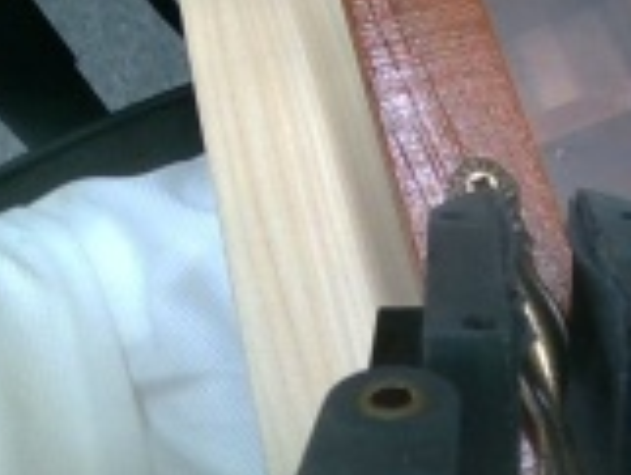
The camera is separated from pixel x=264, y=339 by 9.5 inches.
Between pixel x=244, y=1 and pixel x=346, y=170, the lens is nearest to pixel x=346, y=170.
The distance from the camera to pixel x=252, y=304 is 9.7 inches.
Pixel x=201, y=68 is at a depth of 11.5 inches.
